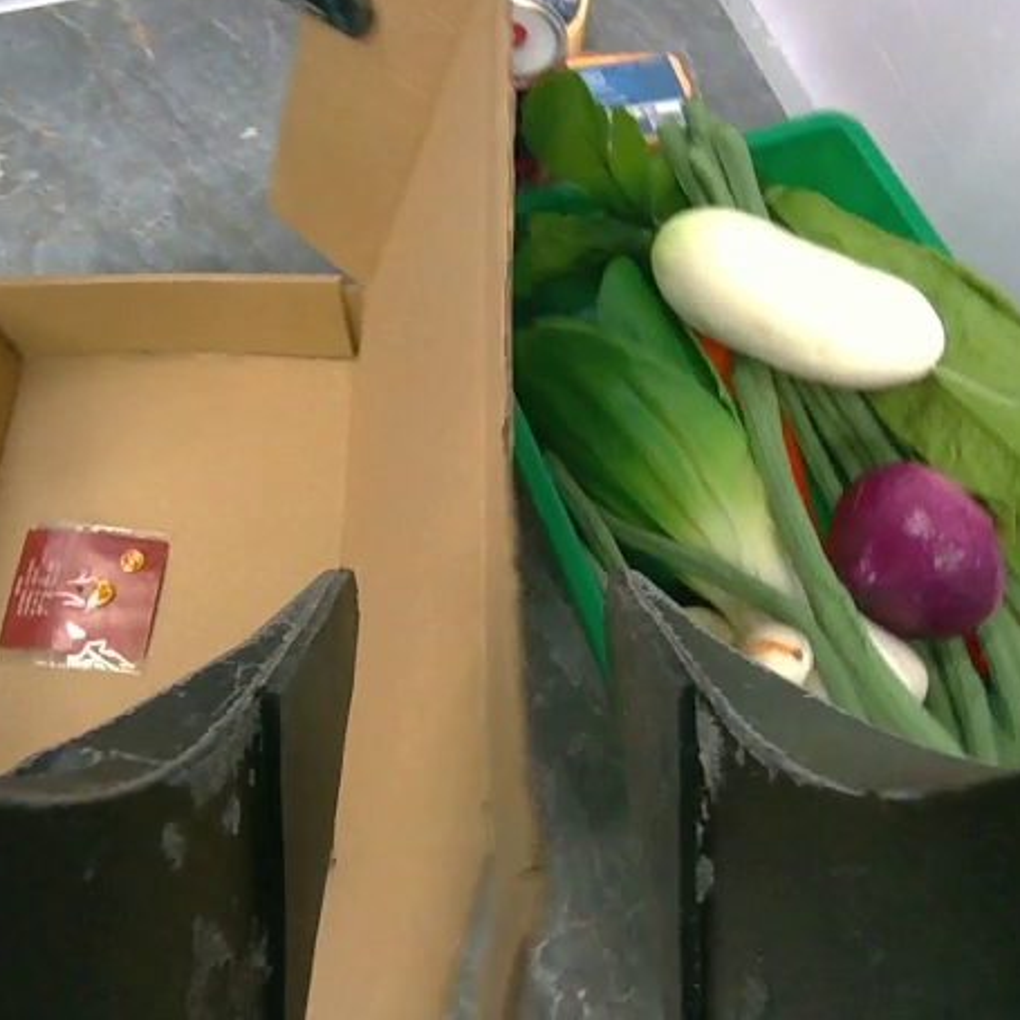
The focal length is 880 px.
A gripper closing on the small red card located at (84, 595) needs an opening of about 6.8 cm.
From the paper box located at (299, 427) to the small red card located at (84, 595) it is 12.7 cm.
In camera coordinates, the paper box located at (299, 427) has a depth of 44.0 cm.
